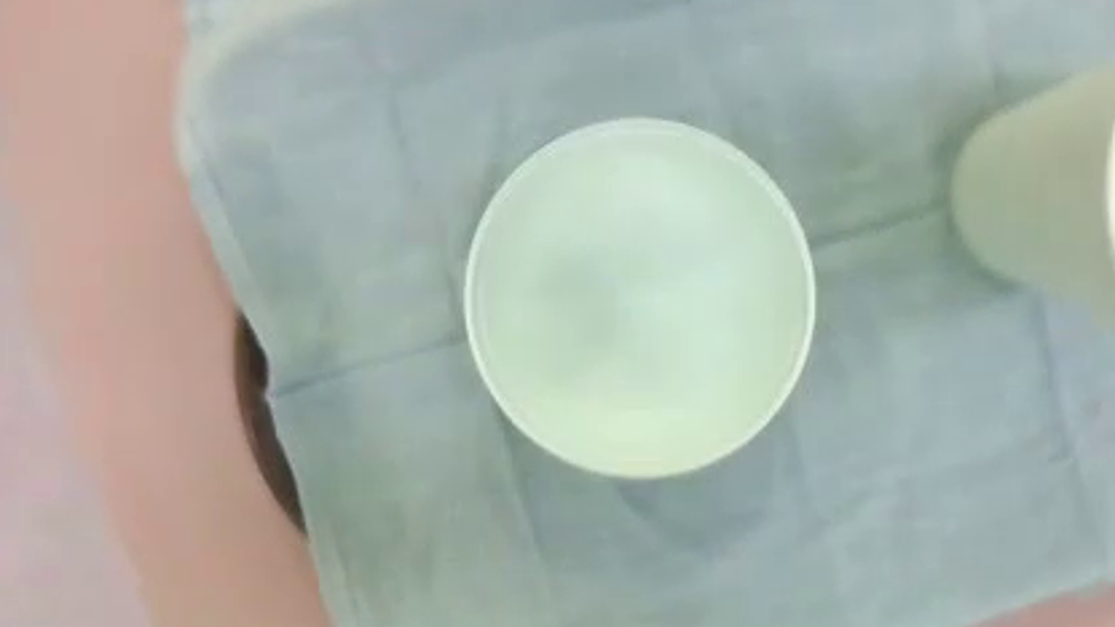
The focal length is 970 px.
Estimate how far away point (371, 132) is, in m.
0.345
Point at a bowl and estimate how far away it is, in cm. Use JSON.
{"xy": [641, 296], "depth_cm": 35.5}
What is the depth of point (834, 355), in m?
0.370
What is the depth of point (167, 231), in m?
0.358
